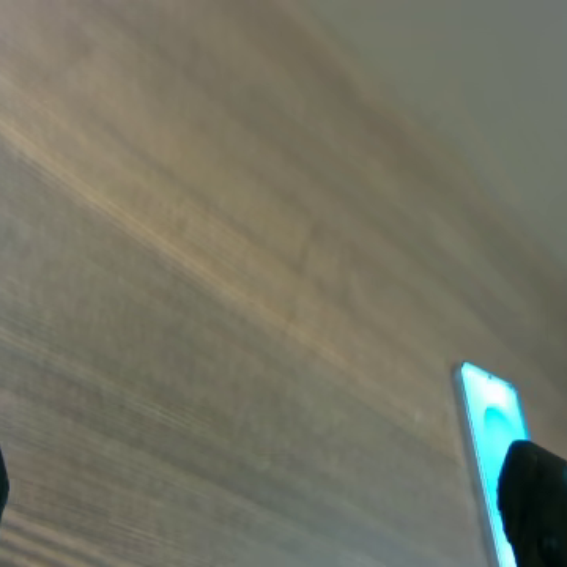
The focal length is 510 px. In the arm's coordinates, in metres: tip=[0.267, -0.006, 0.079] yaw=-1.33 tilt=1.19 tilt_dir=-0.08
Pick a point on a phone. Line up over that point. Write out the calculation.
Phone: pixel (492, 408)
Going straight down, the gripper lands at: (64, 537)
Error right in the picture ≈ 0.273 m
Error up in the picture ≈ 0.109 m
Picture right, in the arm's axes = (cos(yaw), sin(yaw)) = (cos(-1.33), sin(-1.33)) = (0.238, -0.971)
Picture up, in the arm's axes = (-sin(yaw), cos(yaw)) = (0.971, 0.238)
Move = error right × picture right + error up × picture up = 0.273 × (0.238, -0.971) + 0.109 × (0.971, 0.238) = (0.171, -0.239) m
Target = tip + move = (0.267, -0.006) + (0.171, -0.239) = (0.438, -0.245) m
Distance to move = √(0.171² + (-0.239)²) = 0.294 m
Lined up to begin with (within 0.02 m)? 0.294 ≥ 0.02, so no
